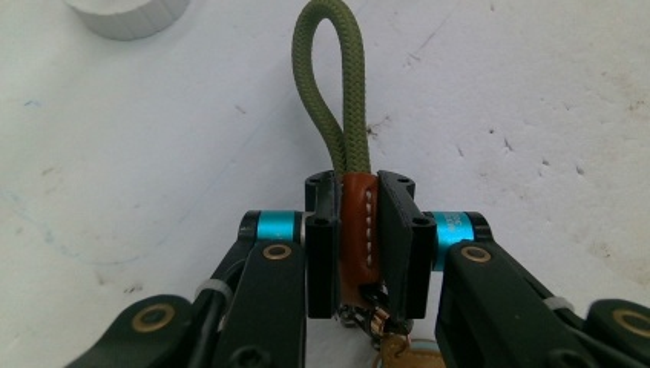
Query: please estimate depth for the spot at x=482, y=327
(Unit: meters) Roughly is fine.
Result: approximately 0.06 meters
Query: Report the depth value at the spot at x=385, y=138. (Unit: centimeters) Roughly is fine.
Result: approximately 14 centimeters
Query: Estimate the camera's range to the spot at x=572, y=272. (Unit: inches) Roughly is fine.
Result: approximately 5 inches
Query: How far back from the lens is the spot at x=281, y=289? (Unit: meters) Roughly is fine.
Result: approximately 0.06 meters
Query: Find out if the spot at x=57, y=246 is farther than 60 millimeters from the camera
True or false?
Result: true
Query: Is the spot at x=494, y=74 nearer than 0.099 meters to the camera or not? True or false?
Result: false
